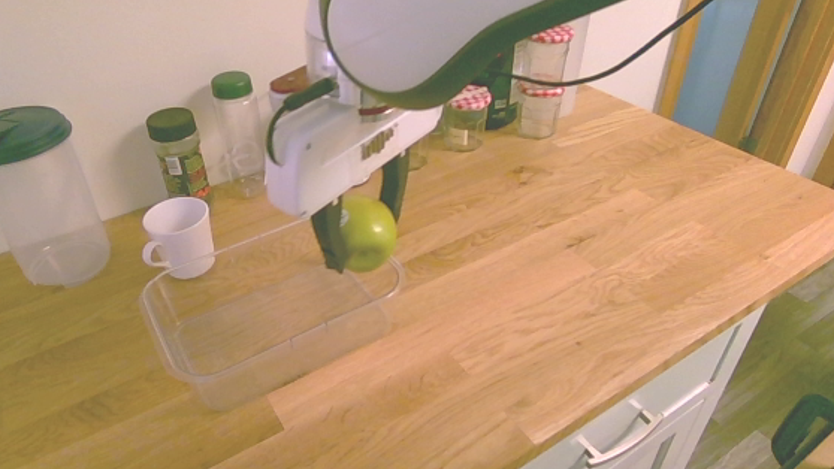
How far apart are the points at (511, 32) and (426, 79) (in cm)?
4.7
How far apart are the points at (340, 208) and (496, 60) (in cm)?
24.2
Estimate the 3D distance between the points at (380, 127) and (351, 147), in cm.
3.8
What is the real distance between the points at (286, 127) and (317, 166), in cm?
4.0
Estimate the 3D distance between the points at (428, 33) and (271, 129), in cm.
16.2
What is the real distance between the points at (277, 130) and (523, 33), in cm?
19.7
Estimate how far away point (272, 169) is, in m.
0.433
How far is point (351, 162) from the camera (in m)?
0.471
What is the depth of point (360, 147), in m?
0.473
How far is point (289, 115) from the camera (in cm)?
41.2
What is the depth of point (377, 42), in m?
0.288
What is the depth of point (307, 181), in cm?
43.6
